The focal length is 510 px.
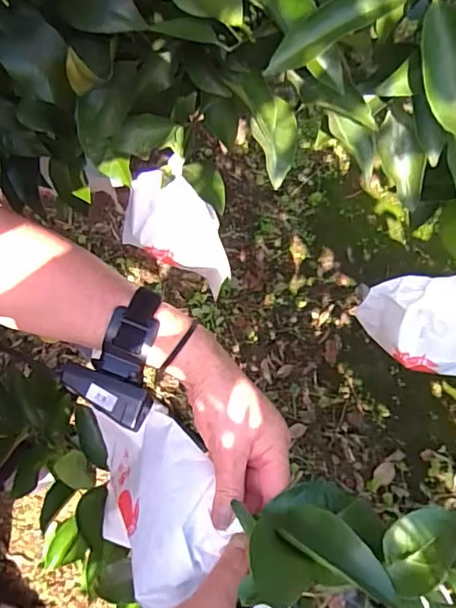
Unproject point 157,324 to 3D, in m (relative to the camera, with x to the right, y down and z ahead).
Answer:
(-0.053, 0.014, 0.379)

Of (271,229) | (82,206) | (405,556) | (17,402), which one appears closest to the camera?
(405,556)

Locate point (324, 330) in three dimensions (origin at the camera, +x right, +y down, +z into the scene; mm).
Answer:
(232, 58, 1280)

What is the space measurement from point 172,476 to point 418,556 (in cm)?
16.6

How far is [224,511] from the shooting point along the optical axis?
36.8 centimetres

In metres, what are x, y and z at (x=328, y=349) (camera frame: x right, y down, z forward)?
(0.238, 0.103, 1.263)

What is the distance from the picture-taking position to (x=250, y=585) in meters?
0.272

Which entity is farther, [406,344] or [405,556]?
[406,344]

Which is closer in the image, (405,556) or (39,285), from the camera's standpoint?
(405,556)

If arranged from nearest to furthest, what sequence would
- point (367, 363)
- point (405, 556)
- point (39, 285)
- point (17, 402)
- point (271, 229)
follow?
1. point (405, 556)
2. point (39, 285)
3. point (17, 402)
4. point (367, 363)
5. point (271, 229)

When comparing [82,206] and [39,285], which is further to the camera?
[82,206]

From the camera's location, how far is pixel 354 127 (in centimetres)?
34.3

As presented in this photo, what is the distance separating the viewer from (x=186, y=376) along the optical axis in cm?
38.3

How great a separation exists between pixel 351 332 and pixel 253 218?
15.52 inches

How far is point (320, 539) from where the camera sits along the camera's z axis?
1.043 feet

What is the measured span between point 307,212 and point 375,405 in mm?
532

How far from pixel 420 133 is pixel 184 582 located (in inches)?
13.18

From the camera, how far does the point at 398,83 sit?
0.927ft

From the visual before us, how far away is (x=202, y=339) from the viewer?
384 millimetres

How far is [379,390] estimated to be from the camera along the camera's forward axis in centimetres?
121.6

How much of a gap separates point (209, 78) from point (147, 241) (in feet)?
0.583

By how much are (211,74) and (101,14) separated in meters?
0.083

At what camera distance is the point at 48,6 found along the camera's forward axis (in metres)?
0.345
